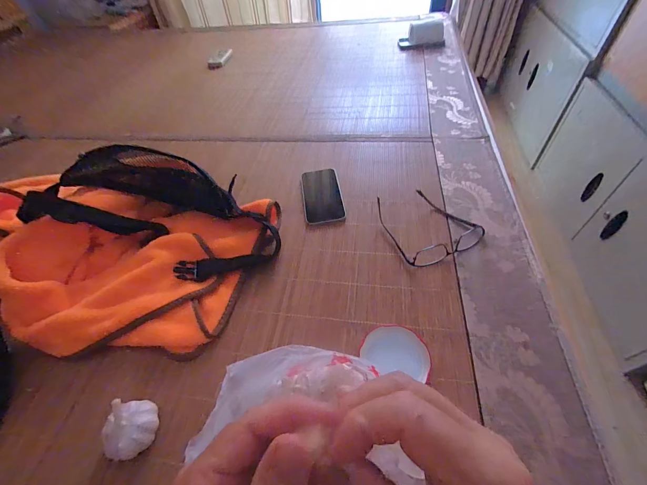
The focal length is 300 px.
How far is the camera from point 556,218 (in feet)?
3.52

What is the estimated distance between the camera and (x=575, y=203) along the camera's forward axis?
3.239ft

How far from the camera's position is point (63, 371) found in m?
0.39

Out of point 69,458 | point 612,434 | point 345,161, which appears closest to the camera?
point 69,458

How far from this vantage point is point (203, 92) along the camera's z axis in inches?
37.13

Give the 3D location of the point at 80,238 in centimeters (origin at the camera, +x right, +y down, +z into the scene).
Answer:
(-37.5, -0.6, 46.2)

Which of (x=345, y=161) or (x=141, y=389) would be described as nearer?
(x=141, y=389)

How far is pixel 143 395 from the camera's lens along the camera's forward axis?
1.211 ft

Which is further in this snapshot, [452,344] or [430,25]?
[430,25]

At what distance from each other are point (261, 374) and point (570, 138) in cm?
128.0

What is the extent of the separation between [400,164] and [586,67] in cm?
93.9

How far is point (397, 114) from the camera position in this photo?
2.466 ft

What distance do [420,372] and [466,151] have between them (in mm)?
475

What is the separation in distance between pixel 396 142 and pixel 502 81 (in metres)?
1.41

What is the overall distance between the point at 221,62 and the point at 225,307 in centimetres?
105.5

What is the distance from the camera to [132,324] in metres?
0.41

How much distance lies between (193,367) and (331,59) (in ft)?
3.43

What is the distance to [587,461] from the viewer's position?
0.29m

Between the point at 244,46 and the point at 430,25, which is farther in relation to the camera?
the point at 244,46

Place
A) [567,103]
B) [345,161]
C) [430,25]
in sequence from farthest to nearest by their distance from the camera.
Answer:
1. [567,103]
2. [430,25]
3. [345,161]

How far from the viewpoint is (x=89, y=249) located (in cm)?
46.8

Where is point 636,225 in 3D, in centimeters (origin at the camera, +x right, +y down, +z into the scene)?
(80.4, -4.3, 77.0)

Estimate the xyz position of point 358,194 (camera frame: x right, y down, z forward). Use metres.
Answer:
(0.066, -0.090, 0.563)
